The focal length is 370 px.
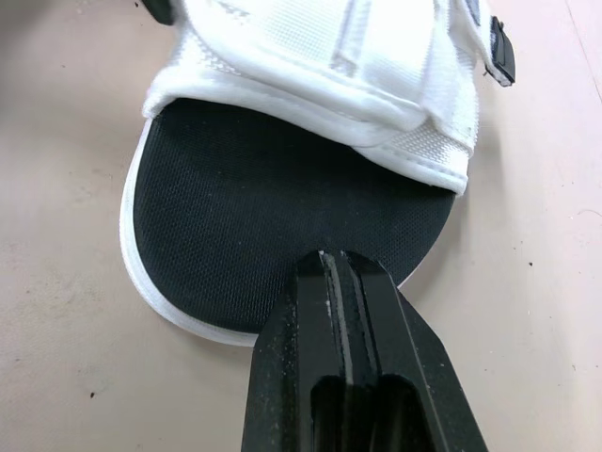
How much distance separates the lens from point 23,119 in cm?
10.3

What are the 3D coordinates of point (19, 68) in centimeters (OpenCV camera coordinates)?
(-8.4, -4.7, 10.8)

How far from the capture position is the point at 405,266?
0.369ft

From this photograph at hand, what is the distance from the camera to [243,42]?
7.9 cm

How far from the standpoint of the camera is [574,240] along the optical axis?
18.0 cm

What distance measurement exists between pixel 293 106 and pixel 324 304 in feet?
0.150

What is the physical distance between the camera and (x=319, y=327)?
0.204 feet

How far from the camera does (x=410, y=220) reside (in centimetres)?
11.4

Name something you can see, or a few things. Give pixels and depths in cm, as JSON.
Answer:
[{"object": "black sole", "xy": [274, 206], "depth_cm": 9.8}]

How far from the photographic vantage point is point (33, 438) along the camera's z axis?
81 mm

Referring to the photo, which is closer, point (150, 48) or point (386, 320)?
point (386, 320)

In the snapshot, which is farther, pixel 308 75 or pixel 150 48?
pixel 150 48

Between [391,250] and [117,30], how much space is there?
11.8 centimetres

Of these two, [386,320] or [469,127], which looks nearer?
[386,320]

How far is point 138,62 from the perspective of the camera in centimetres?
12.3

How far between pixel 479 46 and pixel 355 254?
3.40 inches

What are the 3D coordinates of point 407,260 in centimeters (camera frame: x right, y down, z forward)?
(3.3, 1.1, 11.3)

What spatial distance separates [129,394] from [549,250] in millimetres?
181
